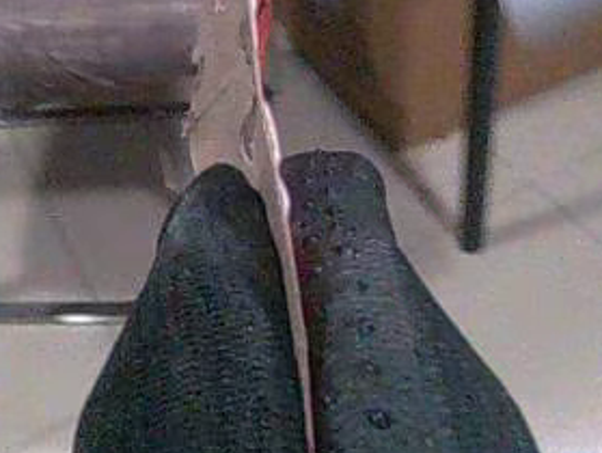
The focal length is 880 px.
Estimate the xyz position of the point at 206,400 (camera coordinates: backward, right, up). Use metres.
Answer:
(-0.062, -0.007, -0.012)

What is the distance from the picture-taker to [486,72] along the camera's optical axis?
2.835 feet

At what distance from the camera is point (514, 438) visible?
0.07 metres

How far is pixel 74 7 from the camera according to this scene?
0.74 m

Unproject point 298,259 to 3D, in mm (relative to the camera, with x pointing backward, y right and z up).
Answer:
(-77, 0, -3)

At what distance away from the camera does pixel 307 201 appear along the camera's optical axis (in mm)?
84

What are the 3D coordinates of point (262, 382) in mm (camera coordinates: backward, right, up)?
(-64, -3, -11)

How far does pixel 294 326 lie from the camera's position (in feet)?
0.23

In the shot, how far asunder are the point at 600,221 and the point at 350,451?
106.1 cm

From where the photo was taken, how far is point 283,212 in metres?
0.08

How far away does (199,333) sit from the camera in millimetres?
66

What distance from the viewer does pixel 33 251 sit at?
1086 mm

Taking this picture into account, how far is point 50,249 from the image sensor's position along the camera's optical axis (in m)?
1.09

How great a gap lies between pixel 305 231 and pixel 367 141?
1.10 meters

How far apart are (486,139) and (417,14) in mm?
167
